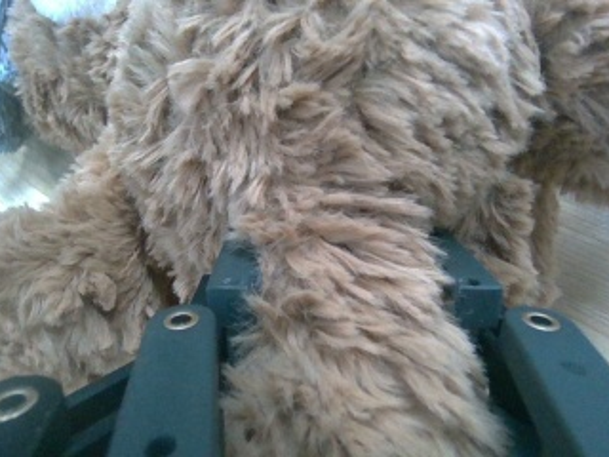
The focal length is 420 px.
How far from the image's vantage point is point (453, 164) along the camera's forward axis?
0.076 metres

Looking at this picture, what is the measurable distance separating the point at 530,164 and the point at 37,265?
4.29 inches

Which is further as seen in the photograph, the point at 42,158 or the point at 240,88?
the point at 42,158

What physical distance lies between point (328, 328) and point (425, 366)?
0.016 meters

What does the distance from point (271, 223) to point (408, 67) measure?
0.118 ft

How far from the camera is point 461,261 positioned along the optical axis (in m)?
0.076

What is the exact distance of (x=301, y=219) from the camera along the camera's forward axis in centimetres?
7.4

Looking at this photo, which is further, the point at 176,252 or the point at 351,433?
the point at 176,252

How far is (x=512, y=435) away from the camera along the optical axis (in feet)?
0.199

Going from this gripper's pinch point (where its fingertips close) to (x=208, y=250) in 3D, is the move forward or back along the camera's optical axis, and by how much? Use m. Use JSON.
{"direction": "back", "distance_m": 0.027}

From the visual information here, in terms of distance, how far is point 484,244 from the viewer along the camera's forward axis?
8.8cm

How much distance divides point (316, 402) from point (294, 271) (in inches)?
0.83

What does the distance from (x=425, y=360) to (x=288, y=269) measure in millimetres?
26

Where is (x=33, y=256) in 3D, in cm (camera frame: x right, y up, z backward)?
(-6.1, -0.6, -9.1)

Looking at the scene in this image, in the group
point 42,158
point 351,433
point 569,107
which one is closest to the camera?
point 351,433

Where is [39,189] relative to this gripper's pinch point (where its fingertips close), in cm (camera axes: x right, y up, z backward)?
(-16.1, 2.9, -12.4)

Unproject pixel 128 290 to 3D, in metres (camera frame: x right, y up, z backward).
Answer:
(-0.041, -0.014, -0.096)

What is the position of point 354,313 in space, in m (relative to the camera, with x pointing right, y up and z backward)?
(0.008, -0.014, -0.067)

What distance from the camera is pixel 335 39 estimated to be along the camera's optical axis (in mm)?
70

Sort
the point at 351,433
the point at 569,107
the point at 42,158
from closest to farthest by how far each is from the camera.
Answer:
the point at 351,433, the point at 569,107, the point at 42,158

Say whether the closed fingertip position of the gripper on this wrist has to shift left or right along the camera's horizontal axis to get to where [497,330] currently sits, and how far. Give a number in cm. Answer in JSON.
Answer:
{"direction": "right", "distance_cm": 2.6}

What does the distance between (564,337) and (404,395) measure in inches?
1.06

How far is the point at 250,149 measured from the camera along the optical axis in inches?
3.01

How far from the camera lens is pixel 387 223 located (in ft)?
0.246

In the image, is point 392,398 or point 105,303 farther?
point 105,303

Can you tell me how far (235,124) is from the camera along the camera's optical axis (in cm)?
7.6

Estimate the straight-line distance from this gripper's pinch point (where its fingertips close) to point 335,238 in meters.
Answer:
0.039
